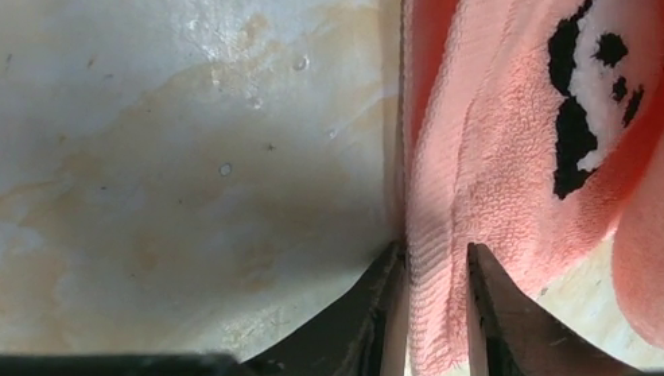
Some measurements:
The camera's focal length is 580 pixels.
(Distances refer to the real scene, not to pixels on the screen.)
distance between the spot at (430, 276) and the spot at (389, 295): 26 millimetres
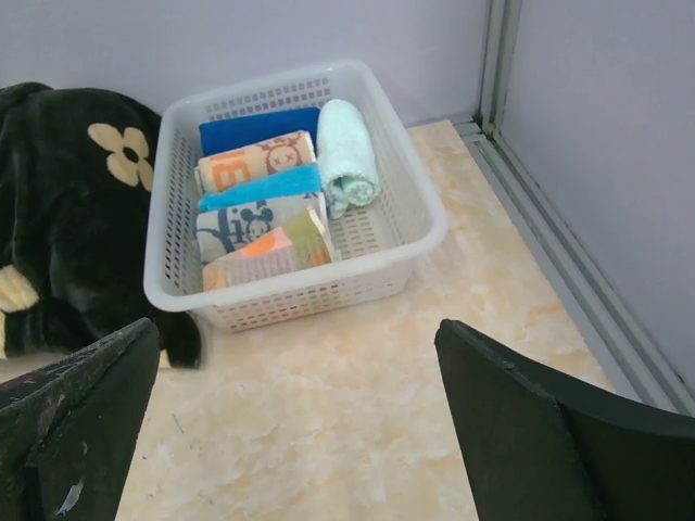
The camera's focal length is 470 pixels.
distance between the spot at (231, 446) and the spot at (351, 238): 252 millimetres
